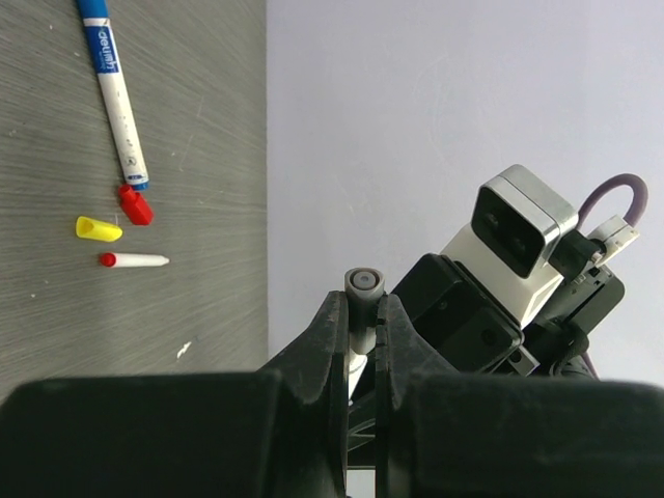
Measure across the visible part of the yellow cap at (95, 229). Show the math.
Physical size ≈ 2.9 cm
Opposite edges: (75, 225), (121, 235)
Size in the image = sqrt((121 - 75)^2 + (235 - 225)^2) = 47 px
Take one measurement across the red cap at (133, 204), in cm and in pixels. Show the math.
Physical size ≈ 3.2 cm
Opposite edges: (122, 186), (146, 224)
Size in the image = sqrt((146 - 122)^2 + (224 - 186)^2) = 45 px
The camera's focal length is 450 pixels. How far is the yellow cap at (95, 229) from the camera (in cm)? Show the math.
Distance = focal length * physical size / size in the image = 450 * 2.9 / 47 = 27.8 cm
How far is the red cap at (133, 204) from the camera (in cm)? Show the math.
Distance = focal length * physical size / size in the image = 450 * 3.2 / 45 = 32.0 cm
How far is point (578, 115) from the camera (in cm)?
68.5
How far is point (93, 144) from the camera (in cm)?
28.9
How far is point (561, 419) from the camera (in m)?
0.032
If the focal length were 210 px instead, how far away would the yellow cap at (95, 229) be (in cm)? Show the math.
Distance = focal length * physical size / size in the image = 210 * 2.9 / 47 = 13.0 cm
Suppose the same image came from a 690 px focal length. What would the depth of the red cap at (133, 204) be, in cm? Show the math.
Distance = focal length * physical size / size in the image = 690 * 3.2 / 45 = 49.1 cm
